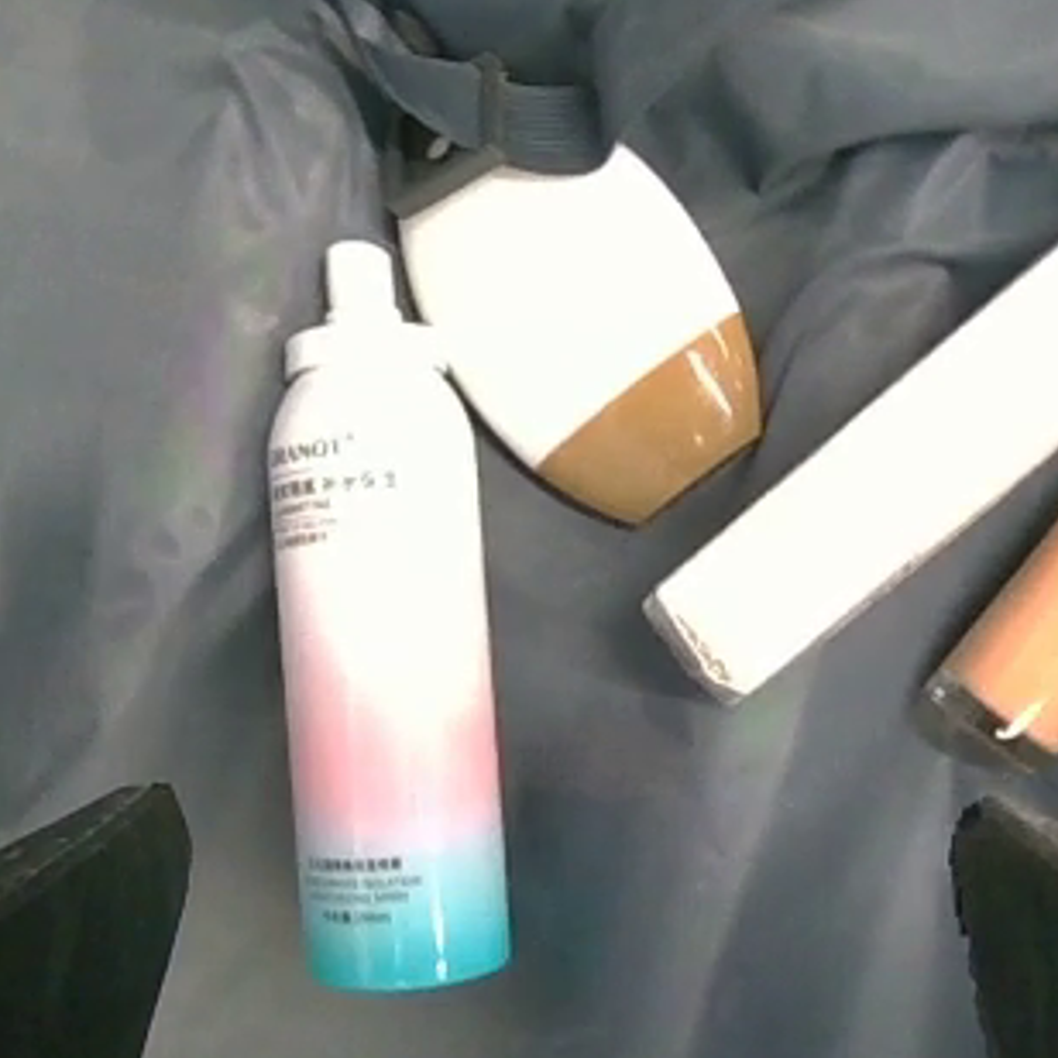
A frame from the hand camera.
- Suppose someone exchanges the positions of the white-and-brown compact and the pink-and-teal spray bottle at pixel [386, 644]; where would the white-and-brown compact sit relative to the pink-and-teal spray bottle at pixel [386, 644] in the photo, right or left? Format: JSON
- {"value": "left"}
- Which is nearer the left edge of the frame, the white-and-brown compact or the pink-and-teal spray bottle at pixel [386, 644]? Format: JSON
- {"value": "the pink-and-teal spray bottle"}
- Should someone behind the camera, looking the same way, grab the long white box at pixel [1021, 369] with their left or right hand if they want to reach across their body? Format: JSON
- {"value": "left"}
- Viewed in portrait after an anticlockwise quarter-turn, does the long white box at pixel [1021, 369] lie toward the bottom or top? Format: JSON
- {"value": "top"}
- Which has less clearance from the photo's top edge, the white-and-brown compact or the pink-and-teal spray bottle at pixel [386, 644]? Format: JSON
- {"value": "the white-and-brown compact"}
